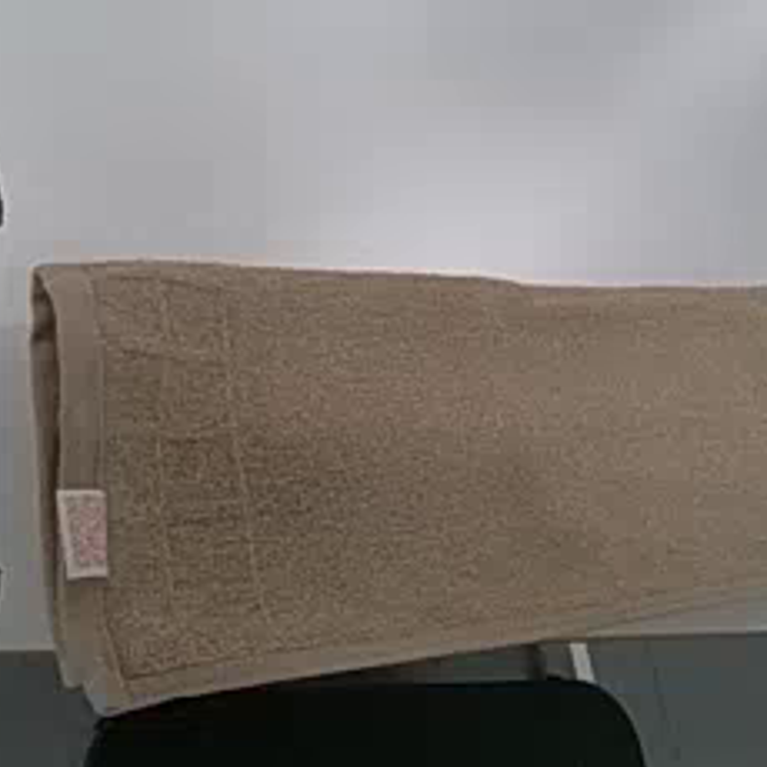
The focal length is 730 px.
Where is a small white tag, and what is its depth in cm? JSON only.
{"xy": [85, 535], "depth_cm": 24.6}
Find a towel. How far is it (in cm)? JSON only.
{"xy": [408, 451], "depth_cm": 30.7}
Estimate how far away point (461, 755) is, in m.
0.659
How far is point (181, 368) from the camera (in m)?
0.289
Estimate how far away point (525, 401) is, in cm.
34.1
